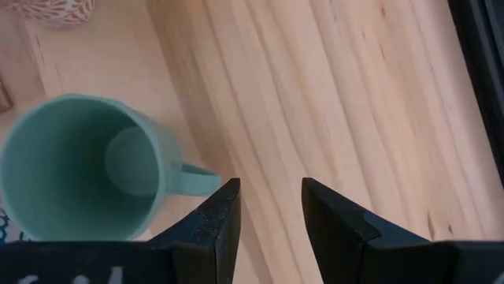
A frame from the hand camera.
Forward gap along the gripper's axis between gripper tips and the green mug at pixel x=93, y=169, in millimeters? Around 89 millimeters.
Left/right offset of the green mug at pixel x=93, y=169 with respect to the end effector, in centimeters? 13.7 centimeters left.
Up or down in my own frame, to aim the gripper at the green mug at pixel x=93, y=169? Down.
